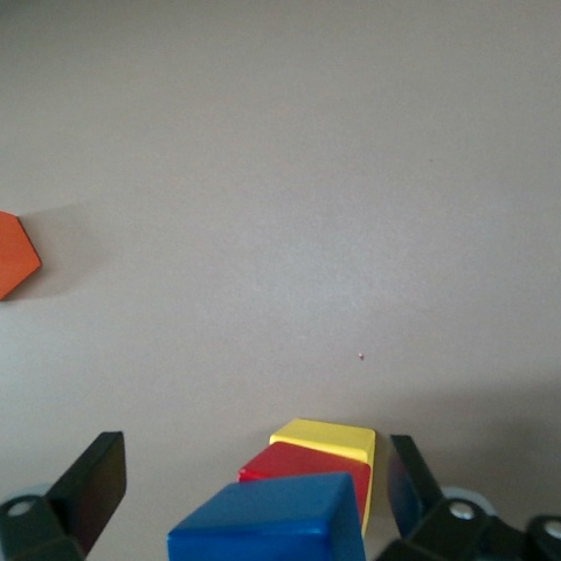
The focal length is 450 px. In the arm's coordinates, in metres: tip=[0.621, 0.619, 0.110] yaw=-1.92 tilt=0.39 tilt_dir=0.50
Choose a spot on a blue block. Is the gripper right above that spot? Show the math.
Blue block: pixel (282, 519)
Going straight down, the gripper lands at: (328, 406)
Offset right in the picture ≈ 0.019 m, ignoring height (the point only appears left of the landing spot because of the viewpoint)
Offset up in the picture ≈ -0.011 m
Picture right, in the arm's axes = (cos(yaw), sin(yaw)) = (cos(-1.92), sin(-1.92)) = (-0.342, -0.940)
Picture up, in the arm's axes = (-sin(yaw), cos(yaw)) = (0.940, -0.342)
Move = offset right * picture right + offset up * picture up = 0.019 * (-0.342, -0.940) + (-0.011) * (0.940, -0.342) = (-0.017, -0.014) m
New position = tip + move = (0.621, 0.619) + (-0.017, -0.014) = (0.604, 0.605) m
Distance to move = sqrt((-0.017)^2 + (-0.014)^2) = 0.022 m
Lined up (within 0.02 m)? 0.022 >= 0.02, so no
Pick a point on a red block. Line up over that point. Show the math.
Red block: pixel (282, 461)
Going straight down, the gripper lands at: (328, 406)
Offset right in the picture ≈ -0.002 m
Offset up in the picture ≈ -0.011 m
Picture right, in the arm's axes = (cos(yaw), sin(yaw)) = (cos(-1.92), sin(-1.92)) = (-0.342, -0.940)
Picture up, in the arm's axes = (-sin(yaw), cos(yaw)) = (0.940, -0.342)
Move = offset right * picture right + offset up * picture up = -0.002 * (-0.342, -0.940) + (-0.011) * (0.940, -0.342) = (-0.010, 0.006) m
New position = tip + move = (0.621, 0.619) + (-0.010, 0.006) = (0.611, 0.625) m
Distance to move = sqrt((-0.010)^2 + 0.006^2) = 0.012 m
Lined up to begin with (within 0.02 m)? 0.012 < 0.02, so yes
